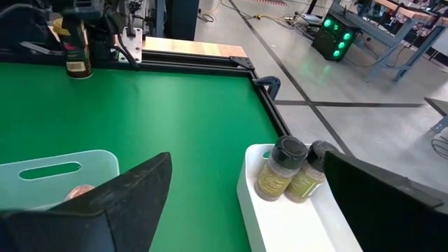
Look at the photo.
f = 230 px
### Is the jar at pixel column 283, row 163 too wide to fit between the fingers when they open to 2 cm? Write 1 for yes and 0 for no.
1

### Looking at the gripper camera image, is the lid at pixel column 290, row 150 narrower than 2 cm? Write 1 for yes and 0 for no.
0

### If the yellow label at pixel column 273, row 184 had to go to where the lid at pixel column 290, row 150 is, what would the move be in the camera's left/right, up/down and forward/back directions? In cm, please.
right by 1.5, up by 5.4, back by 3.1

